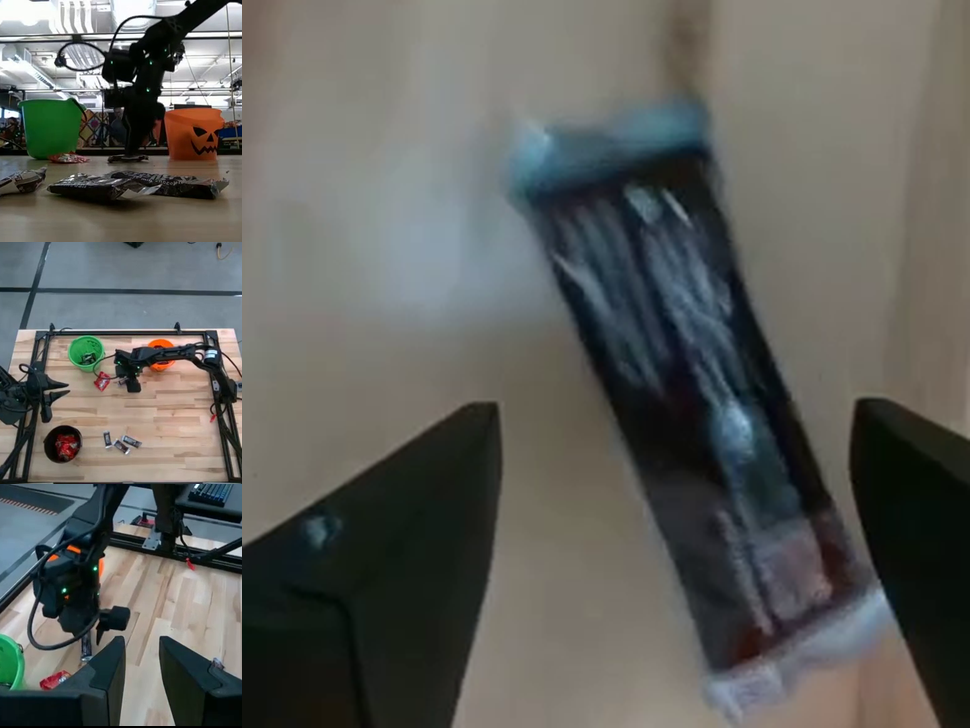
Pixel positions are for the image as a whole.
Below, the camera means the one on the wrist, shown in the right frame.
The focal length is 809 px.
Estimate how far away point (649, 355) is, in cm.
11.4
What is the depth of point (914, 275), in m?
0.12
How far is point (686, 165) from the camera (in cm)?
12.0
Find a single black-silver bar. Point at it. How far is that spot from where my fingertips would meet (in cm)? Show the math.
Where the fingertips would meet: pixel (698, 445), depth ~ 10.9 cm
Single black-silver bar: pixel (694, 441), depth ~ 11.4 cm
Ahead = object depth - fingertip depth = 11.4 - 10.9 = 0.5 cm
Right of the fingertips ~ 0.0 cm
Down from the fingertips ~ 0.1 cm
Total distance = sqrt(ahead**2 + right**2 + down**2) = sqrt(0.5**2 + 0.0**2 + 0.1**2) = 0.5 cm
